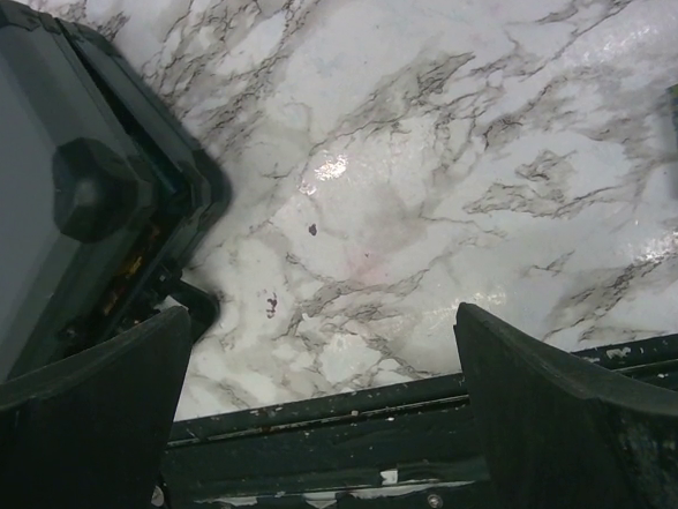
Question: what is distance of point (412,429) to the camera
Use mm.
Answer: About 369 millimetres from the camera.

Question: Which one is farther, camera-wise: point (480,68) or point (414,480)?
Answer: Point (414,480), I'd say.

Question: Tell me how far into the scene point (302,289) sits, measured from the camera. Use mm.
Answer: Roughly 384 millimetres.

Question: I'm trying to figure out how much farther back point (452,156) is than point (658,141). Any idea? Use mm.
Answer: Estimated 51 millimetres.

Question: What's the distance from my viewpoint to point (471,358)? Use mm.
Answer: That's 131 millimetres.

